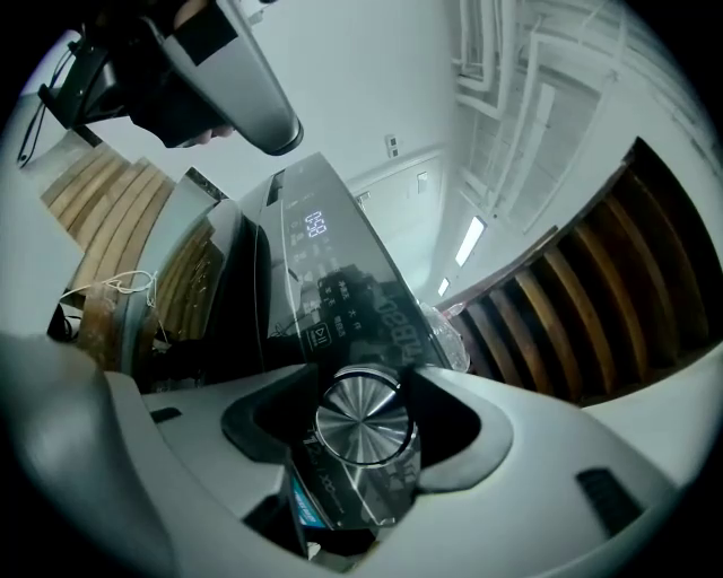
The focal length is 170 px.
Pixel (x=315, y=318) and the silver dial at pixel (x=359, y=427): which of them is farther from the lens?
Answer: pixel (x=315, y=318)
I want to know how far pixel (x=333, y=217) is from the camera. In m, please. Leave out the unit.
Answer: 0.174
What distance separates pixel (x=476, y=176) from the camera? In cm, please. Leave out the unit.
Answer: 151.0
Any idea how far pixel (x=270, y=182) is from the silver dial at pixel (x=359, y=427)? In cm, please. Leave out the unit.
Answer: 42.9
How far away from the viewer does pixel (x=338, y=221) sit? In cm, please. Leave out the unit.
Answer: 16.9
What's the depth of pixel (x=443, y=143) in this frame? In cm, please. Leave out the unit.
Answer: 130.8
